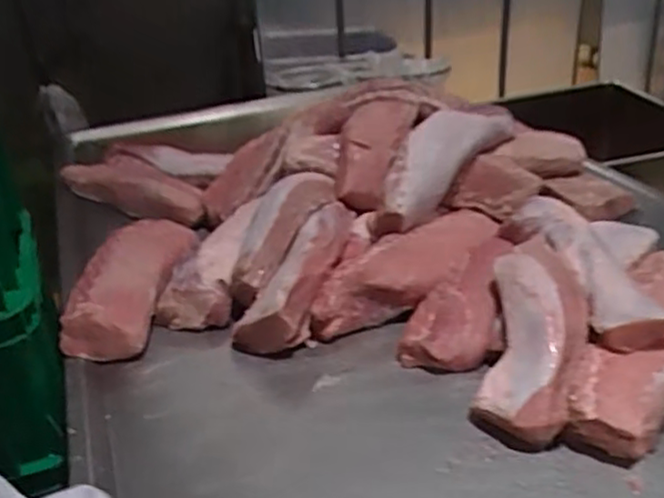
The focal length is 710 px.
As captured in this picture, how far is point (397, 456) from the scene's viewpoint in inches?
34.43

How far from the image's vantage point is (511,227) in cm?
120.5

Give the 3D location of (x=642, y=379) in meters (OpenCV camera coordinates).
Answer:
(0.380, 0.160, 0.864)

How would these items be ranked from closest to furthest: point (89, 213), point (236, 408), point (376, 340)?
point (236, 408), point (376, 340), point (89, 213)

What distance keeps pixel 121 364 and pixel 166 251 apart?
277 millimetres

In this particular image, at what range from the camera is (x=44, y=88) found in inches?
102.22

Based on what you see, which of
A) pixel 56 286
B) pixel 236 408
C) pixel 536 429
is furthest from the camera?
pixel 56 286

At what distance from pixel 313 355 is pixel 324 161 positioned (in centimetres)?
44.3

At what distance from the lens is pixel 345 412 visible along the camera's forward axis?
3.206 feet

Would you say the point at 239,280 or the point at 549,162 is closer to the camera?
the point at 239,280

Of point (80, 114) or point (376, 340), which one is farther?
point (80, 114)

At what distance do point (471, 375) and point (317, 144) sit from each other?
62.4 centimetres

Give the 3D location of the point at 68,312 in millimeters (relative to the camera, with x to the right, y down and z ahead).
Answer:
(-396, 95, 1062)

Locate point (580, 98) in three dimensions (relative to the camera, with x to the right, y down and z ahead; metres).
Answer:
(0.940, -0.569, 2.668)

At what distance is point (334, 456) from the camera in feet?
2.935

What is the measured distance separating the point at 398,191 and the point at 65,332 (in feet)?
1.894

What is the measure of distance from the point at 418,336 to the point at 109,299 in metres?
0.482

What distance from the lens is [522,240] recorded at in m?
1.141

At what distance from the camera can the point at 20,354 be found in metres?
0.899

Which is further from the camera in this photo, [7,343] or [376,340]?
[376,340]

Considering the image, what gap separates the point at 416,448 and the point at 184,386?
0.353 metres

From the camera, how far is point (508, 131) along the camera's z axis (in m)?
1.481

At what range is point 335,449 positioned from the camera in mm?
908
